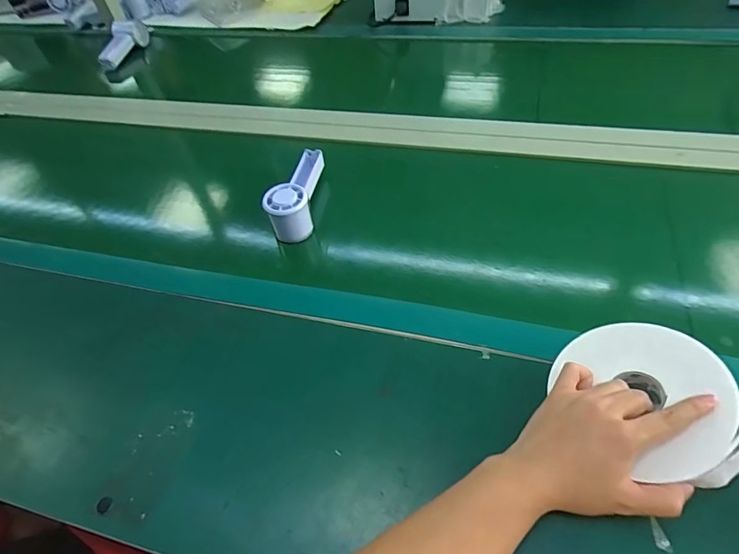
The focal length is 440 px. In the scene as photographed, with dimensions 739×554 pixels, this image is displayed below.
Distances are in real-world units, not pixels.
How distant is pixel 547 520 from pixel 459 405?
0.403 m

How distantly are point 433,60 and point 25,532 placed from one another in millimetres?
1374

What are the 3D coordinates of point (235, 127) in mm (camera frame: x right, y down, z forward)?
(-502, -561, 1646)

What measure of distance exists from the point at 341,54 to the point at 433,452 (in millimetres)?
969

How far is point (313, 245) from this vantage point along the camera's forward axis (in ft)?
2.019

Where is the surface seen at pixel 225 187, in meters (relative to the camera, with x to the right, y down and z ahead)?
(-0.648, -0.403, 1.978)

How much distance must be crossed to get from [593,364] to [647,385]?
0.044 metres

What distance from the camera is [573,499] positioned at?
32.9cm

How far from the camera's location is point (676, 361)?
1.232 feet

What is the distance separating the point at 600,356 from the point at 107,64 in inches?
43.78

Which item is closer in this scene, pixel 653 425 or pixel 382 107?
pixel 653 425

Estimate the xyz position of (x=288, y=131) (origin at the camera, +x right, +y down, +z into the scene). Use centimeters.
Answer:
(-33.8, -60.7, 182.9)

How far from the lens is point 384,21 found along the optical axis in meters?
0.991

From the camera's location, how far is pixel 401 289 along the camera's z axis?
0.546 m

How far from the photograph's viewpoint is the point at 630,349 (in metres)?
0.398

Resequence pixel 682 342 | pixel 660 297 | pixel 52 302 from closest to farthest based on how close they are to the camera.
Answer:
pixel 682 342 < pixel 660 297 < pixel 52 302

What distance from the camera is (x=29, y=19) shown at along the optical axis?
1249mm

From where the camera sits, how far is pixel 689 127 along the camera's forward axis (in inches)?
61.89

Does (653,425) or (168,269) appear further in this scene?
(168,269)

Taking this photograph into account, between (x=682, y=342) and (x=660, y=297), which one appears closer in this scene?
(x=682, y=342)

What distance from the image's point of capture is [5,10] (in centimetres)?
139.5

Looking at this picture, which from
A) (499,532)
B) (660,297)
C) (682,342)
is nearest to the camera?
(499,532)

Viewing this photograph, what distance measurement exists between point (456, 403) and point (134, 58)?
3.475 ft
